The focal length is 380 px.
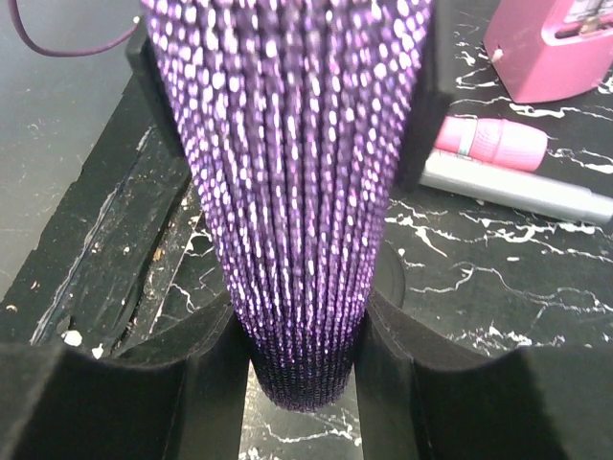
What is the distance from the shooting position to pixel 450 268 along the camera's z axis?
1.069 ft

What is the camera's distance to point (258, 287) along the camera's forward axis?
3.33 inches

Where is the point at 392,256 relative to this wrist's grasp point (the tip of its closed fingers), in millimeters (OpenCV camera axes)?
(77, 0, 186)

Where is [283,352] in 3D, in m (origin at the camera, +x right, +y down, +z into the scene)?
(-0.006, 0.032, 0.102)

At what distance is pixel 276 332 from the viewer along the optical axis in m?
0.10

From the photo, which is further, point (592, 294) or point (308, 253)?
point (592, 294)

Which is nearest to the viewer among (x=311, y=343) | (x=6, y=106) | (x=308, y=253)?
(x=308, y=253)

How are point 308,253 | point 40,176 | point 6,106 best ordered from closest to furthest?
point 308,253 < point 40,176 < point 6,106

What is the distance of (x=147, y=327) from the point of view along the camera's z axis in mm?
333

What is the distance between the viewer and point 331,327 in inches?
3.80

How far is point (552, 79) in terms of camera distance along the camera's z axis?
0.36 metres

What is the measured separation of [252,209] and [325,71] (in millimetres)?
27

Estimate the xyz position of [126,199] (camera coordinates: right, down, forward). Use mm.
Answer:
(-187, -35, 388)

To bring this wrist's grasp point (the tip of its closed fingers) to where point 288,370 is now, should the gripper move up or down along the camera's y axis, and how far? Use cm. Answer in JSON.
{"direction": "down", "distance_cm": 2.0}

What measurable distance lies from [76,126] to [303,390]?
0.45 metres

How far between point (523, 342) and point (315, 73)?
0.32m

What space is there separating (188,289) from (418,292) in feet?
0.67

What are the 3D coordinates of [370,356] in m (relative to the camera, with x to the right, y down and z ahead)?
(0.016, 0.031, 0.097)

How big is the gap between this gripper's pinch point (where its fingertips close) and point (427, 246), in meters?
0.22

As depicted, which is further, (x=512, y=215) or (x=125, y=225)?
(x=125, y=225)

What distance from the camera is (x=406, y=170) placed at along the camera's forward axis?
71 millimetres

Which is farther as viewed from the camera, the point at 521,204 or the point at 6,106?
the point at 6,106

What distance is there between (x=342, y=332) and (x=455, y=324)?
0.788 ft

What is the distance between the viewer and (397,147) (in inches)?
2.61

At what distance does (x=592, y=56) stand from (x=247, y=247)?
0.42 meters

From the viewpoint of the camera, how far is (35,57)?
0.49 m

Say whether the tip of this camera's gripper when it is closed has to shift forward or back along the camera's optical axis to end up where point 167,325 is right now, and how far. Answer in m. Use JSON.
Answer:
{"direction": "forward", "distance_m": 0.180}
